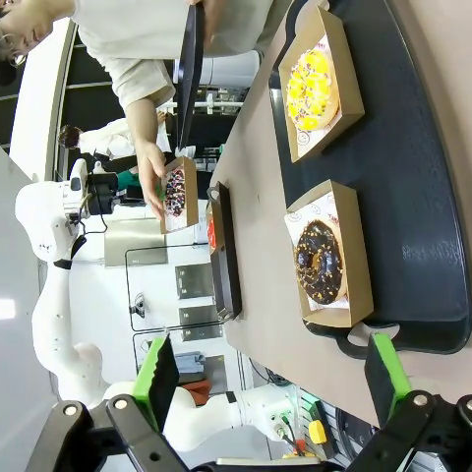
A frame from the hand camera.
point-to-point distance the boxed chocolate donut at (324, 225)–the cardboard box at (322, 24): 8.5 inches
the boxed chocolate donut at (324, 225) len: 5.7 inches
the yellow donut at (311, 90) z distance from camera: 14.0 inches
